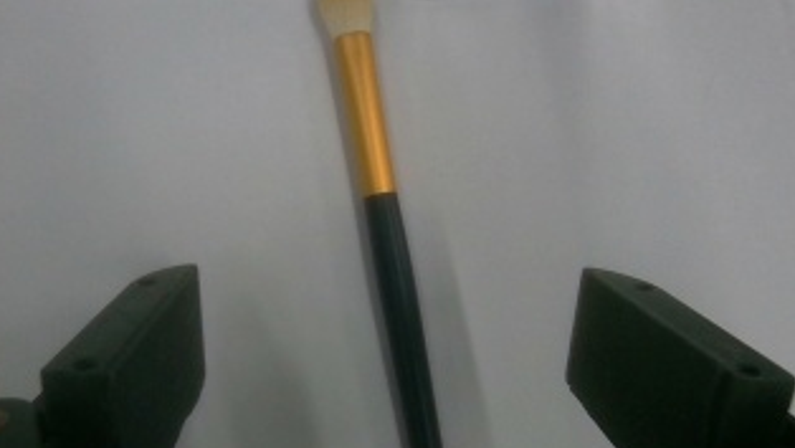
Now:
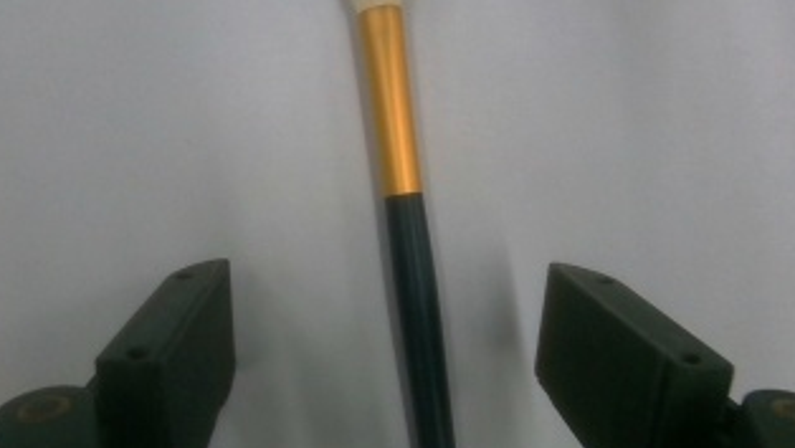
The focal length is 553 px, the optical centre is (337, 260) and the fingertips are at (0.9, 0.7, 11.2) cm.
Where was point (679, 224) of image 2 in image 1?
[609, 217]
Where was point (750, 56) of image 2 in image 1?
[650, 79]
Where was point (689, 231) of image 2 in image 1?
[617, 224]
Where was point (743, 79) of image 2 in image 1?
[646, 98]
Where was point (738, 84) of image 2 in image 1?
[642, 102]
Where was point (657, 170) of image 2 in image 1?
[586, 172]
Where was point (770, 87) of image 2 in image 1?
[668, 104]
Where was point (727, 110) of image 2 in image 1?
[637, 122]
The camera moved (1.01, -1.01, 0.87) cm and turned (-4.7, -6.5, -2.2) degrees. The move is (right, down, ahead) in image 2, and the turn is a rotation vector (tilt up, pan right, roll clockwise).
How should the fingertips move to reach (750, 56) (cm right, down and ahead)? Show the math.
Same point in image 1: (650, 79)
Lens distortion: small
Corrected for the turn = (650, 79) rotated by (4.7, 6.5, 2.2) degrees = (760, 26)
Parallax in y = 26 - 56 = -30 px
Pixels from centre = 26 - 260 = -234 px
Depth = (focal length × move down - pixels from centre × move ahead) / parallax = (553 × (-1.01) - (-234) × 0.87) / (-30) = (-558.53 - (-203.58)) / (-30) = -354.95 / (-30) = 11.8 cm
Right of the camera = (x - centre x) × depth / focal length = (750 - 337) × 11.8 / 553 = 8.8 cm
Down from the camera = (y - centre y) × depth / focal length = (56 - 260) × 11.8 / 553 = -4.4 cm
From the fingertips = (right, down, depth) - fingertips = (8.8, -4.4, 11.8) - (0.9, 0.7, 11.2) = (7.9, -5.1, 0.6) cm
Is that point where the fingertips would close? no
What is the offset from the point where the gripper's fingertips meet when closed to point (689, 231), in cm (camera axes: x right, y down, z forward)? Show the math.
Same point in image 1: (617, 224)
Lens distortion: small
Corrected for the turn = (617, 224) rotated by (4.7, 6.5, 2.2) degrees = (706, 187)
Parallax in y = 187 - 231 = -44 px
Pixels from centre = 187 - 260 = -73 px
Depth = (focal length × move down - pixels from centre × move ahead) / parallax = (553 × (-1.01) - (-73) × 0.87) / (-44) = (-558.53 - (-63.51)) / (-44) = -495.02 / (-44) = 11.3 cm
Right of the camera = (x - centre x) × depth / focal length = (689 - 337) × 11.3 / 553 = 7.2 cm
Down from the camera = (y - centre y) × depth / focal length = (231 - 260) × 11.3 / 553 = -0.6 cm
From the fingertips = (right, down, depth) - fingertips = (7.2, -0.6, 11.3) - (0.9, 0.7, 11.2) = (6.3, -1.3, 0.1) cm
Is that point where the fingertips would close? no
